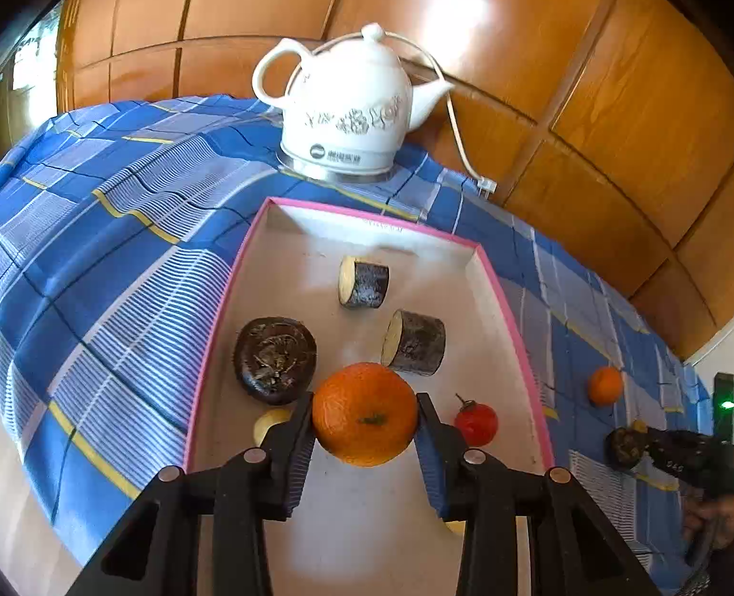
Which is nearer to us in this shot, the spot at [237, 449] or the spot at [243, 558]? Reply in plain English.
The spot at [243, 558] is closest.
How far away does the spot at [458, 192] sit from the point where this was shot (m)? Reply in plain English.
Looks like 0.398 m.
I want to know how far the spot at [412, 137] is from the camera. In m, please. Reply in plain English.
0.448 m, roughly.
How far off is the spot at [307, 428] from whoever took this picture (m)? Reply in plain English.
Depth: 0.088 m.
How far does the spot at [254, 357] lie from the point of view of this shot (m)? Reply in plain English.
It's 0.130 m away.
How far is it from the spot at [412, 137] over to the spot at [243, 558] (m)? Reply in plain English.
Around 0.536 m, point to point.
